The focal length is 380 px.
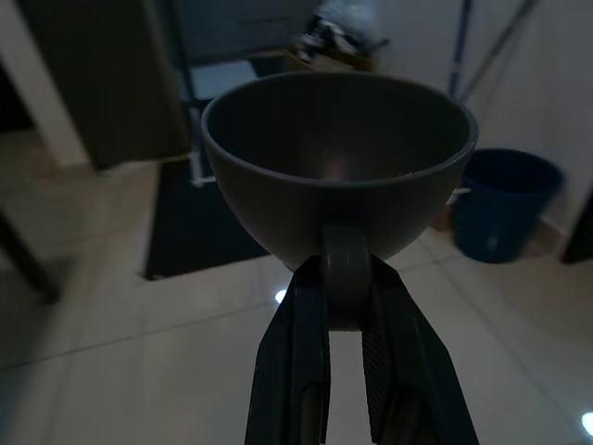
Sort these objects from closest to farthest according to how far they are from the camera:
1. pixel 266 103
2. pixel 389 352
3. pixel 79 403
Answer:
pixel 389 352, pixel 266 103, pixel 79 403

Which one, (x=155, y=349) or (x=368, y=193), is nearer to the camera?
(x=368, y=193)

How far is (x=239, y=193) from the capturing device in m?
0.106

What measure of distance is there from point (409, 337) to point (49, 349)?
3.776 ft

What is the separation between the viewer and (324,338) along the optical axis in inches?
2.78

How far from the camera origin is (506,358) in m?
0.832

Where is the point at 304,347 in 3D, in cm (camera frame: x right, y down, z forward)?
(0.1, 2.3, 6.8)

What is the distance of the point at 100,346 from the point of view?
950 millimetres

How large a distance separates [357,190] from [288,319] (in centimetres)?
3.4

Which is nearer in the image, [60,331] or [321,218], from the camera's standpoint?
[321,218]

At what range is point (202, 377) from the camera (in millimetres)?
851

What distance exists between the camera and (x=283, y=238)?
0.360 ft

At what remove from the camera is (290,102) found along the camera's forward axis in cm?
17.1

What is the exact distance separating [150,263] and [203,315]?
314 mm

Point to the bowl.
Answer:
(345,279)

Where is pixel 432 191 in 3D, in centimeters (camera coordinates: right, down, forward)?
(3.6, -0.7, 9.9)

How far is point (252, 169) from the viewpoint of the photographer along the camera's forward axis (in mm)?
96

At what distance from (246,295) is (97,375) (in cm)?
40.0
